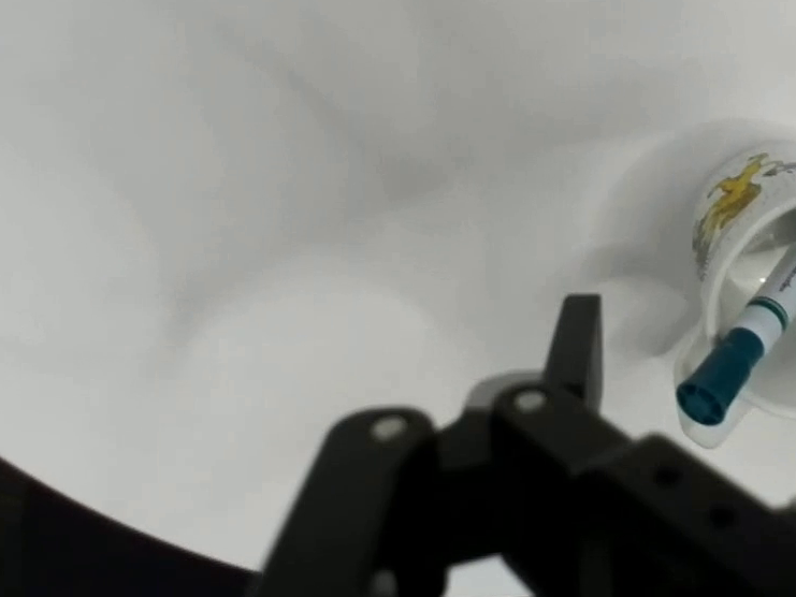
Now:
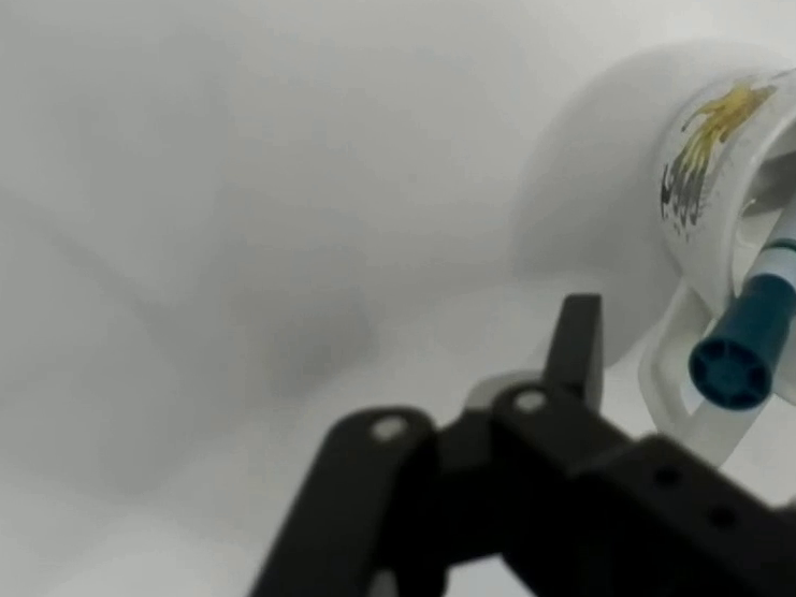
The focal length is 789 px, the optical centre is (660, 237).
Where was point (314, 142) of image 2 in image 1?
[450, 203]
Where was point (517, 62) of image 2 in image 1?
[589, 143]
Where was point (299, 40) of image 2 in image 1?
[439, 136]
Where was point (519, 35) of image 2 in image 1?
[590, 125]
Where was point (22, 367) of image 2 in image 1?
[274, 346]
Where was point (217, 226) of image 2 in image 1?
[389, 258]
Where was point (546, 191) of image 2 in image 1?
[611, 232]
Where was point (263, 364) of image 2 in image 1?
[420, 347]
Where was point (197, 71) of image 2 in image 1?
[374, 160]
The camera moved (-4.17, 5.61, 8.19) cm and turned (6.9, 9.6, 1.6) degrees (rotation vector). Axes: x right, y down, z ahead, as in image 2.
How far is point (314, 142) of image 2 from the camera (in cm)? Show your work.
Same point in image 1: (450, 203)
Lens distortion: small
With the camera's turn undone = (450, 203) rotated by (-6.9, -9.6, -1.6) degrees = (300, 307)
Parallax in y = 307 - 142 = 165 px
Pixels from centre = 307 - 237 = 70 px
Depth = (focal length · move down - pixels from centre · move ahead) / parallax = (789 · 5.61 - 70 · 8.19) / 165 = (4426.29 - 573.3) / 165 = 3852.99 / 165 = 23.4 cm
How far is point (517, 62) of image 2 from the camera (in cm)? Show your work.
Same point in image 1: (589, 143)
Lens distortion: small
With the camera's turn undone = (589, 143) rotated by (-6.9, -9.6, -1.6) degrees = (452, 241)
Parallax in y = 241 - 62 = 179 px
Pixels from centre = 241 - 237 = 4 px
Depth = (focal length · move down - pixels from centre · move ahead) / parallax = (789 · 5.61 - 4 · 8.19) / 179 = (4426.29 - 32.76) / 179 = 4393.53 / 179 = 24.5 cm
